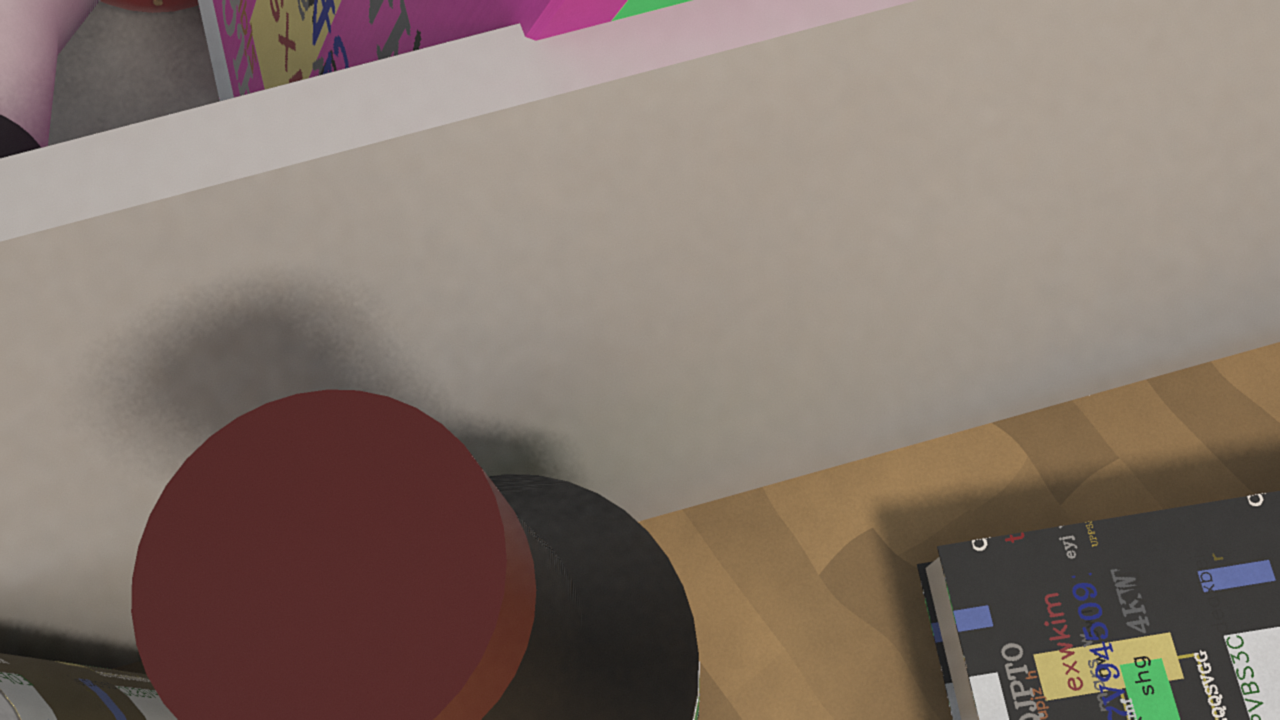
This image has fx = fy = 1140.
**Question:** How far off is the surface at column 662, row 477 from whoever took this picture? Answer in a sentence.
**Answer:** Measured from the camera, the surface at column 662, row 477 is 28.2 cm away.

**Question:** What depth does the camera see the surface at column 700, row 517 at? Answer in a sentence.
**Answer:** Along the camera's viewing axis, the surface at column 700, row 517 is 32.3 cm out.

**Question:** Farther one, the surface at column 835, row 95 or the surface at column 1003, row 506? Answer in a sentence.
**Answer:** Comparing the surface at column 1003, row 506 and the surface at column 835, row 95, the more distant object is the surface at column 1003, row 506.

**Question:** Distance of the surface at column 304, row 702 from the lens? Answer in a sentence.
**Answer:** From the lens, the surface at column 304, row 702 is about 8.7 cm away.

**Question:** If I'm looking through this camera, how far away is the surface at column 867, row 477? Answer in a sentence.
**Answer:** The distance between the lens and the surface at column 867, row 477 is 32.4 cm.

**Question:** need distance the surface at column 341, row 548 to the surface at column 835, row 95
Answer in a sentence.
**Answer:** The surface at column 341, row 548 and the surface at column 835, row 95 are 7.7 cm apart.

